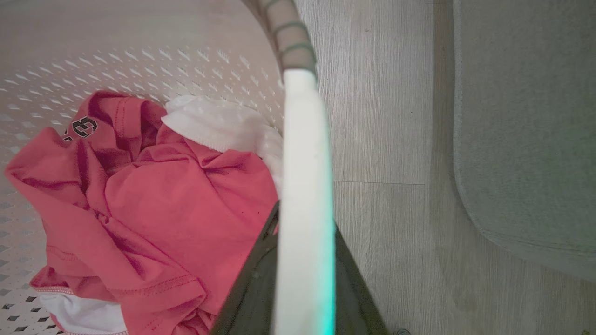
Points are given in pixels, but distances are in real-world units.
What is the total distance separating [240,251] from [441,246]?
13.27 inches

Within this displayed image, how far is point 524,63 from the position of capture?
0.159 meters

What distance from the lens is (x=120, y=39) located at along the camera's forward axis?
0.461ft

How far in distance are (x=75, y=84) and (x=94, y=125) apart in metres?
0.033

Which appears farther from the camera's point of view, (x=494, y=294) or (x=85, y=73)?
(x=494, y=294)

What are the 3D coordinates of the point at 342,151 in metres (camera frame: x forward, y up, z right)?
(0.390, 0.024, 0.077)

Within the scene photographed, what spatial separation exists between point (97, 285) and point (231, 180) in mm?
119

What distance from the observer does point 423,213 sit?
0.361m

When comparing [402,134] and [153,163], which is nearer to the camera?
[153,163]

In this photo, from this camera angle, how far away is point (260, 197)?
0.166 meters

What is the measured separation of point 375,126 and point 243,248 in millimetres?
314

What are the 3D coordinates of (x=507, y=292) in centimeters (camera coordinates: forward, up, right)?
(34.2, -19.6, 32.5)

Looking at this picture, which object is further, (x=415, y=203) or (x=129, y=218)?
(x=415, y=203)

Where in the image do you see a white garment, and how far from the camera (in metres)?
(214, 121), 0.174 metres

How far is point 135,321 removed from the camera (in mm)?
140

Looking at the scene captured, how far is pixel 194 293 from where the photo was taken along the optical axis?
14.7 cm

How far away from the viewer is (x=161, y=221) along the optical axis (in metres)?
0.156

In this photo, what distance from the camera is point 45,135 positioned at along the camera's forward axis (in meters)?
0.160
